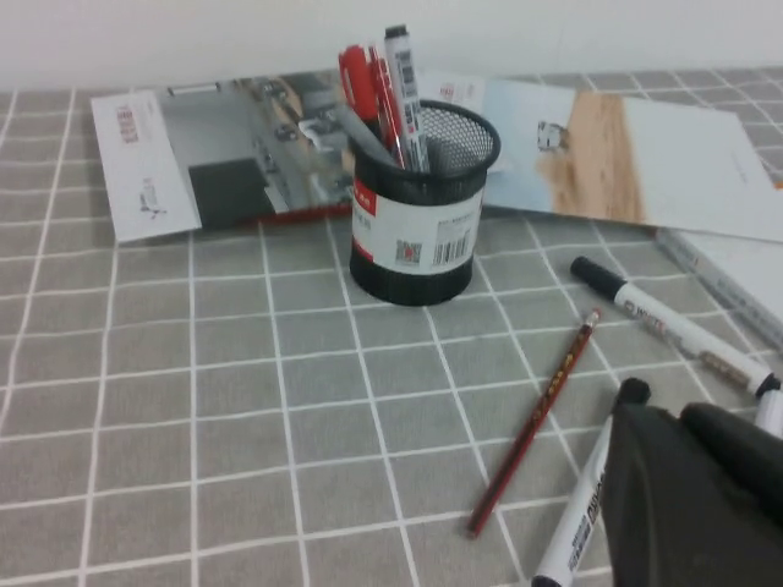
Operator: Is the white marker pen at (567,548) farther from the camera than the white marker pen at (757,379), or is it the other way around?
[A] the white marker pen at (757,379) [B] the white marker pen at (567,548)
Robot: A
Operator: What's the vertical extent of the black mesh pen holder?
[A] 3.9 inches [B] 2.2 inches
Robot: A
